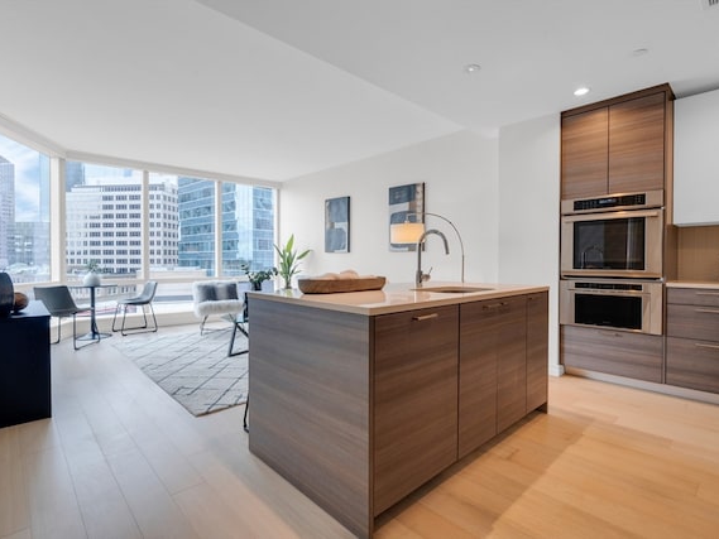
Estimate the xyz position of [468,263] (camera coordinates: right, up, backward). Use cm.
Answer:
(126, 7, -436)

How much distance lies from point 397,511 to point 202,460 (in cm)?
103

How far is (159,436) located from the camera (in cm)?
220

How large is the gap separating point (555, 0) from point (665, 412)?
269 cm

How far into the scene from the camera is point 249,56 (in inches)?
106

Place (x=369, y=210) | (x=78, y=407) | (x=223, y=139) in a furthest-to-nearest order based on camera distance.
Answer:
(x=369, y=210)
(x=223, y=139)
(x=78, y=407)

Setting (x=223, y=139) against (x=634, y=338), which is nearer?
(x=634, y=338)

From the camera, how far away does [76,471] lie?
6.01ft

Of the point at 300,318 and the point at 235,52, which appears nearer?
the point at 300,318

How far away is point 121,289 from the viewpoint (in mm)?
5643

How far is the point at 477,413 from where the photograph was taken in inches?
75.0

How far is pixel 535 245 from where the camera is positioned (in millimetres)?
3515

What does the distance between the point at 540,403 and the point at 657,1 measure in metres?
2.34

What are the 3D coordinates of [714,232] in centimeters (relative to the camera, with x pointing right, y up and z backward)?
(287, 30, -304)

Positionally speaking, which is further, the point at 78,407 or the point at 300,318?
the point at 78,407

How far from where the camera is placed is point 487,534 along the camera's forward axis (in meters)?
1.42

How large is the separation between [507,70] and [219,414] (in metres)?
3.07

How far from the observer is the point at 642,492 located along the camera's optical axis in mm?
1676

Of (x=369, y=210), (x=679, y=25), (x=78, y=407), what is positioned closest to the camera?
(x=679, y=25)

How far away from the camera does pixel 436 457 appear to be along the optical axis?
65.5 inches

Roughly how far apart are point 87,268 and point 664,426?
6473 mm

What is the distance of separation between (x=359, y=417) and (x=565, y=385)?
2.50 metres

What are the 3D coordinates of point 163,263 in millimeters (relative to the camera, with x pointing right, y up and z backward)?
(-3157, 103, -6072)
